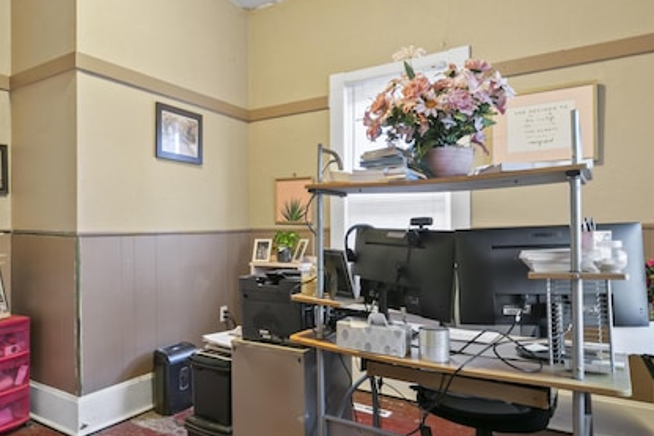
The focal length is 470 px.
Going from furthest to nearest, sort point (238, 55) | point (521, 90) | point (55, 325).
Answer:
point (238, 55)
point (521, 90)
point (55, 325)

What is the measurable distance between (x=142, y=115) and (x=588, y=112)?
2.88 meters

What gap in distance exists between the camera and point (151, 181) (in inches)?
130

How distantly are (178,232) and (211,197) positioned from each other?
0.50 m

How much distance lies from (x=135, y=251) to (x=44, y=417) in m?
1.27

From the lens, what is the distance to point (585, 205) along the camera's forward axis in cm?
311

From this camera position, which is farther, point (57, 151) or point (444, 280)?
point (57, 151)

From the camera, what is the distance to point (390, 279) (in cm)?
203

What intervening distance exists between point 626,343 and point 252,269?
2.82 meters

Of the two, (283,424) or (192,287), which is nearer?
(283,424)

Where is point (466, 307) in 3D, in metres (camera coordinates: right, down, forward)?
(0.53, 0.35, 1.88)

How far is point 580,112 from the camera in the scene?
315cm

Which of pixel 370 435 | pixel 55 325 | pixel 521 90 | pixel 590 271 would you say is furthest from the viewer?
pixel 521 90

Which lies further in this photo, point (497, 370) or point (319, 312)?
point (319, 312)

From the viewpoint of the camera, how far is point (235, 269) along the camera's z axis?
4.13 metres

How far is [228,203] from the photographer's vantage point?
4.07m

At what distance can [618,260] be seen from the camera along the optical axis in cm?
156

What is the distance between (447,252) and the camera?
1927mm

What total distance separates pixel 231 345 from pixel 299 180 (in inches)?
81.0

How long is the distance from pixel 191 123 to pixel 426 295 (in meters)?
2.50

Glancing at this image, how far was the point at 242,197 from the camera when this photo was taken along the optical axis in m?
4.25

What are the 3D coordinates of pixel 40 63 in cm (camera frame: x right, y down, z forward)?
(-193, -103, 297)

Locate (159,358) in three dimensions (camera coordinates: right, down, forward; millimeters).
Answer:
(-1200, 1001, 3140)
